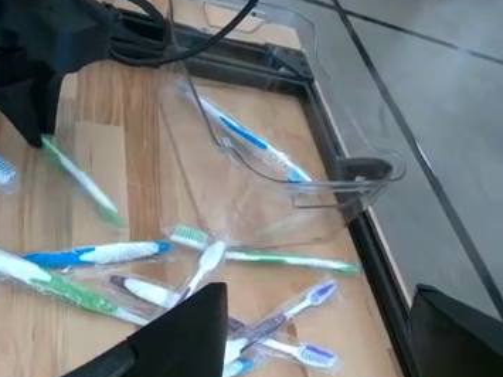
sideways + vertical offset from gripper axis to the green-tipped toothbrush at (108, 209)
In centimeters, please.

Left by 15.1 cm and down by 6.8 cm

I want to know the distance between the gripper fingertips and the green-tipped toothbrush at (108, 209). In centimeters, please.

Roughly 31.4 cm

